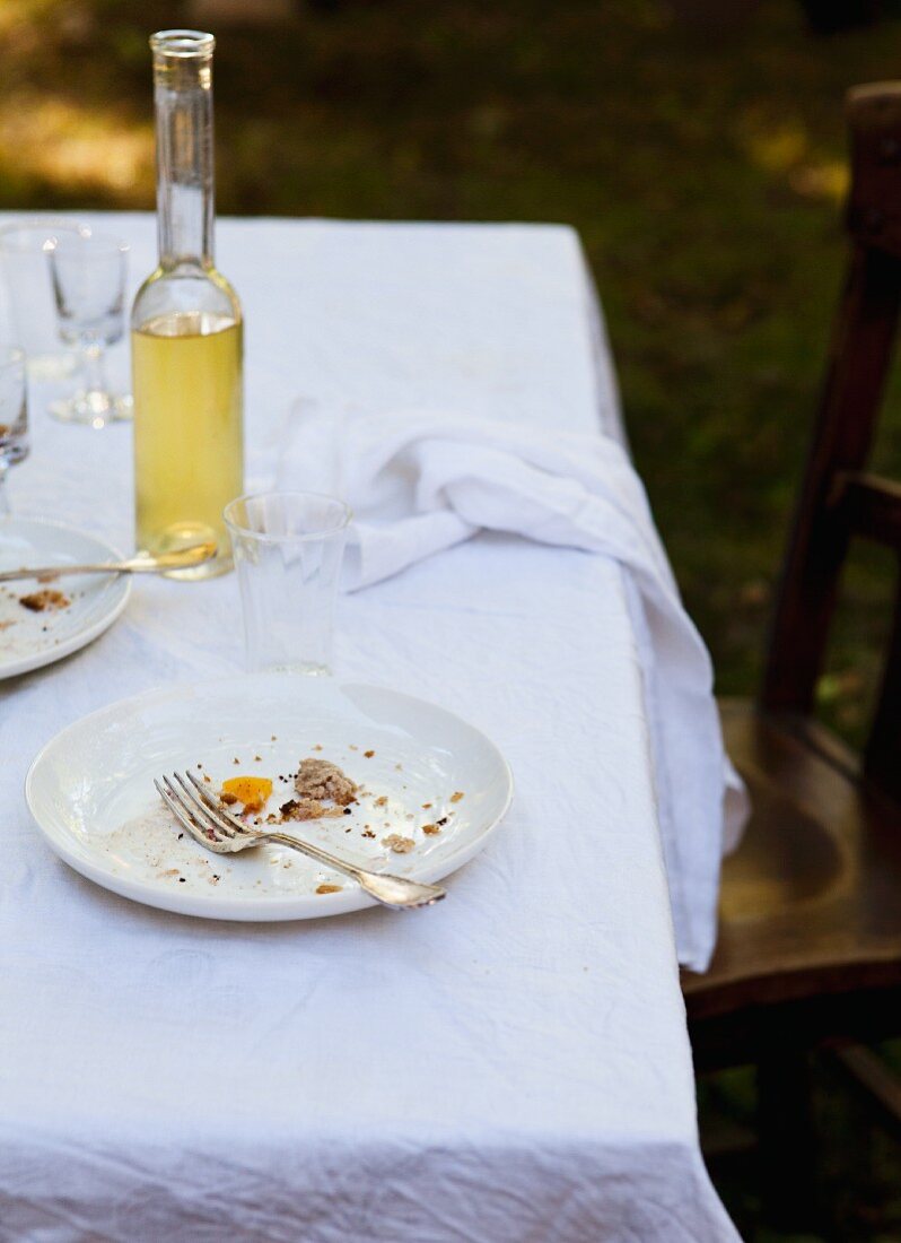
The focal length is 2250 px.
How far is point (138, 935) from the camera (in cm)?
103.5
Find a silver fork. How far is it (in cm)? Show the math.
Pixel: (247, 837)
Edges: (152, 783), (439, 900)
Apparent size = √((439 − 152)² + (900 − 783)²) = 310 px
Actual size ≈ 14.7 cm
Depth = focal length × actual size ÷ apparent size = 2250 × 14.7 ÷ 310 = 106.7 cm
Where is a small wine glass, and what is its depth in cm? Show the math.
Pixel: (89, 320)
Edges: (87, 235), (95, 426)
Apparent size = √((95 − 87)² + (426 − 235)²) = 191 px
Actual size ≈ 13.4 cm
Depth = focal length × actual size ÷ apparent size = 2250 × 13.4 ÷ 191 = 157.9 cm
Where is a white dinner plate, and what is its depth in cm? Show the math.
Pixel: (268, 745)
Edges: (28, 800), (509, 782)
Apparent size = √((509 − 28)² + (800 − 782)²) = 481 px
Actual size ≈ 23.9 cm
Depth = focal length × actual size ÷ apparent size = 2250 × 23.9 ÷ 481 = 111.8 cm
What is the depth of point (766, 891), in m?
1.579
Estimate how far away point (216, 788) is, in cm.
112.0
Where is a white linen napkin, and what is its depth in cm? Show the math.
Pixel: (547, 507)
Edges: (318, 408), (745, 816)
Apparent size = √((745 − 318)² + (816 − 408)²) = 591 px
Actual size ≈ 37.8 cm
Depth = focal length × actual size ÷ apparent size = 2250 × 37.8 ÷ 591 = 143.9 cm
